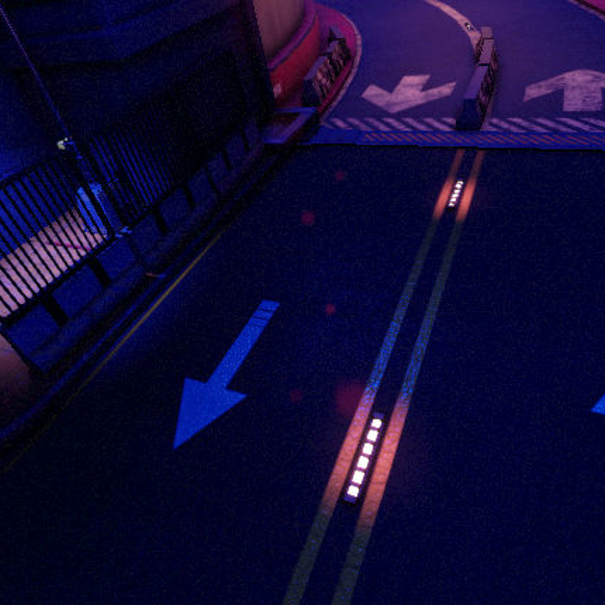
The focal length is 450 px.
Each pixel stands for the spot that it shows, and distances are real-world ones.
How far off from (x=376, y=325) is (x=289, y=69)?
11.8 metres

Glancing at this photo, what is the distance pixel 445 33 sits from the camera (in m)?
18.5

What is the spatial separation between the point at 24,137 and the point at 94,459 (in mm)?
8201

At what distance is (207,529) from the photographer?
5.54 m

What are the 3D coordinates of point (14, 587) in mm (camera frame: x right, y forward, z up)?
(-3264, 5544, -3219)

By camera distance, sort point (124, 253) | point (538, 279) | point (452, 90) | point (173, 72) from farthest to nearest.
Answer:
point (452, 90) → point (173, 72) → point (124, 253) → point (538, 279)

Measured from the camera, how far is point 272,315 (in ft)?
26.0

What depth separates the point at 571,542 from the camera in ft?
15.3

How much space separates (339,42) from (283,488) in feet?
56.1

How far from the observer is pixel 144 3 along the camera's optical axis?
8959mm

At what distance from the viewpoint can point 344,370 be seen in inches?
267

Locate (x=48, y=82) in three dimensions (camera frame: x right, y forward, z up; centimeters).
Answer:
(-560, 989, 491)

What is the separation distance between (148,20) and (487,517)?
10.1 metres

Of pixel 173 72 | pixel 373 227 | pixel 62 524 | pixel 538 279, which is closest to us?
pixel 62 524

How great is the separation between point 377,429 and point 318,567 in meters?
1.69

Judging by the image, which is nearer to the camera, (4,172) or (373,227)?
(373,227)

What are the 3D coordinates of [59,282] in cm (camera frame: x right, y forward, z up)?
(-403, 769, 37)

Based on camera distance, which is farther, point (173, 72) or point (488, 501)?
point (173, 72)

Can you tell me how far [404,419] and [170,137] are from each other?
26.3 feet

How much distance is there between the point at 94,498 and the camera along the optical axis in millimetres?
6126

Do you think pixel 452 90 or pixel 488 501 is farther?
pixel 452 90

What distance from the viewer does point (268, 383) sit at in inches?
271

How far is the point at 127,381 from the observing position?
7476 mm
